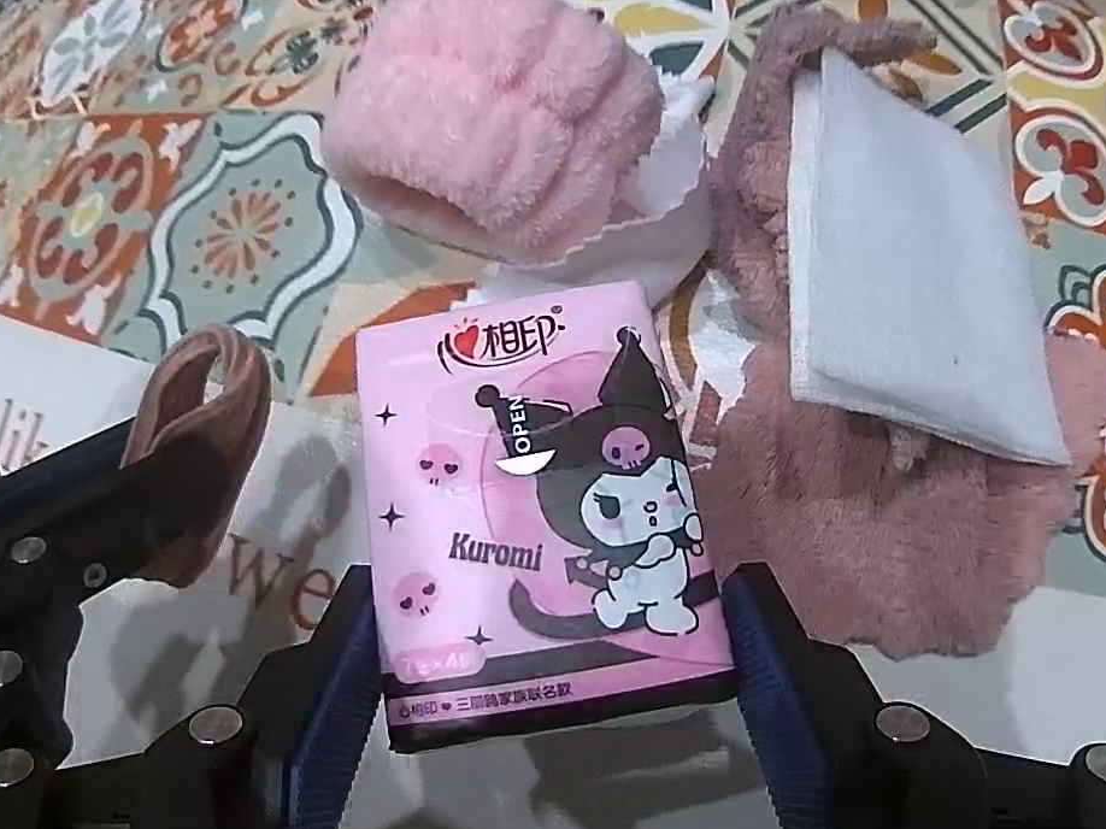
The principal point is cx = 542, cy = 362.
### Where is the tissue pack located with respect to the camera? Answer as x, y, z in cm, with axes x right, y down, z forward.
(-0.2, 1.7, 10.4)

